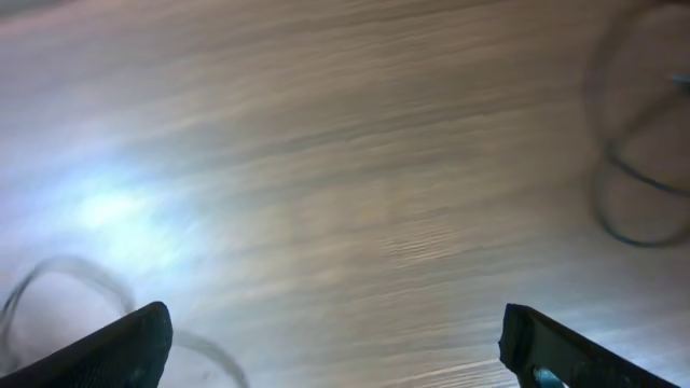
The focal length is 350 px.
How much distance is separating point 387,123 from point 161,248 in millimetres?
290

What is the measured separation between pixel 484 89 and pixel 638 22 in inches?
7.08

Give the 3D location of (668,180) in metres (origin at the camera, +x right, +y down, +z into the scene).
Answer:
(0.349, -0.013, 0.369)

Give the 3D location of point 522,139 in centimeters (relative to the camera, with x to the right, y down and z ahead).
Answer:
(19.6, -5.8, 37.7)

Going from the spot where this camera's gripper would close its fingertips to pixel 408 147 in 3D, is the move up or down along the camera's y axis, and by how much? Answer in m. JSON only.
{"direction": "up", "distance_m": 0.085}

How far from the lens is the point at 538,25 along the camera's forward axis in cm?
37.9

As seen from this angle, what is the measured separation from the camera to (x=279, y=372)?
38.4 cm

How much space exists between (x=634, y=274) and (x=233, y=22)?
51.9cm

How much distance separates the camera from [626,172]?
0.371m

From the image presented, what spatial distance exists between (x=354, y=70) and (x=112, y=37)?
284 millimetres

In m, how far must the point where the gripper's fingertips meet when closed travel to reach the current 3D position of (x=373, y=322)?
0.307

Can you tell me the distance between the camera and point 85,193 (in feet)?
1.311

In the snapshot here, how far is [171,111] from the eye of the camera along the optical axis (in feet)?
1.301

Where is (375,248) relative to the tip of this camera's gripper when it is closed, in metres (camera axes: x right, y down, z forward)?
(0.037, 0.026, 0.287)

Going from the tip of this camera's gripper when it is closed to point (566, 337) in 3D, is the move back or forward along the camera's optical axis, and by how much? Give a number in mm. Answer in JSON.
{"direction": "back", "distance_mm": 22}

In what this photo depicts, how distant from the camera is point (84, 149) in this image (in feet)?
1.315

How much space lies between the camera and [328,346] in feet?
1.255

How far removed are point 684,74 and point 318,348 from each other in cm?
49.1

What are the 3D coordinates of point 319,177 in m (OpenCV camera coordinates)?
(-0.024, -0.017, 0.387)

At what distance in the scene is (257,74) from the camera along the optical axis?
39.3 cm

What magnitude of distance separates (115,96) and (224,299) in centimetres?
26.5

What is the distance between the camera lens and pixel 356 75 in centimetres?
38.7
